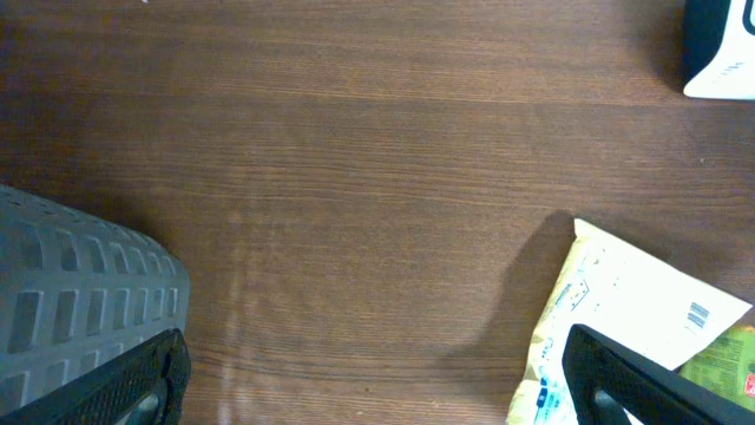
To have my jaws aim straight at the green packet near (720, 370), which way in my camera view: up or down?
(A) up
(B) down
B
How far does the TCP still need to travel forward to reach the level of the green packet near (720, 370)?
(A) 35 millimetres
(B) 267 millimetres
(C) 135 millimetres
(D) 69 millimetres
C
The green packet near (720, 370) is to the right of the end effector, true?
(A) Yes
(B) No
A
